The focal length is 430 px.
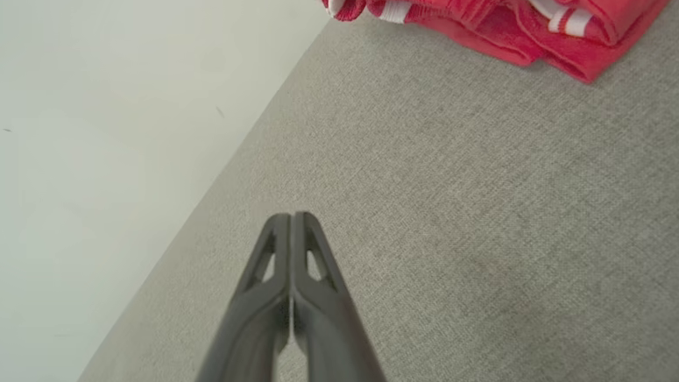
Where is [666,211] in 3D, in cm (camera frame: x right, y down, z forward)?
(10.7, 0.7, 14.5)

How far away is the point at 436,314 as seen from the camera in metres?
0.19

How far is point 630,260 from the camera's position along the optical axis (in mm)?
147

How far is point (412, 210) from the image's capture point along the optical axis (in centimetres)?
22.8

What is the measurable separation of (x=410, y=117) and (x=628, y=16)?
0.12 metres

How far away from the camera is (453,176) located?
0.716ft

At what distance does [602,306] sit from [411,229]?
94mm

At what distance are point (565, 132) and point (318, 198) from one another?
164 millimetres

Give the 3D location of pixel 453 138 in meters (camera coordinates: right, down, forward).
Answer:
(0.059, -0.027, 0.231)

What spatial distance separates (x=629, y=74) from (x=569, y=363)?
11.3 cm

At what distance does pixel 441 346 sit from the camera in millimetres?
181

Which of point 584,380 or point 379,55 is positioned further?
point 379,55

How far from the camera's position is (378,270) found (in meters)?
0.23

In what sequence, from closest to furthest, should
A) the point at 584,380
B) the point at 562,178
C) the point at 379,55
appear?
the point at 584,380 < the point at 562,178 < the point at 379,55

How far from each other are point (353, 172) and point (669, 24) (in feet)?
0.56

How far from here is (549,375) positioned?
14.8 cm

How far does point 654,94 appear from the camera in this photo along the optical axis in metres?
0.17

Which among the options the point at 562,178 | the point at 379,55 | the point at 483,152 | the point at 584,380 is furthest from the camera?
the point at 379,55

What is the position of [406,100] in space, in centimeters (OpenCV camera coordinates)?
(4.2, -5.8, 27.9)

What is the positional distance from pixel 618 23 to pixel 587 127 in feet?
0.13

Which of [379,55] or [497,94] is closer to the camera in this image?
[497,94]

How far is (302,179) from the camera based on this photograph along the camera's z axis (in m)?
0.33
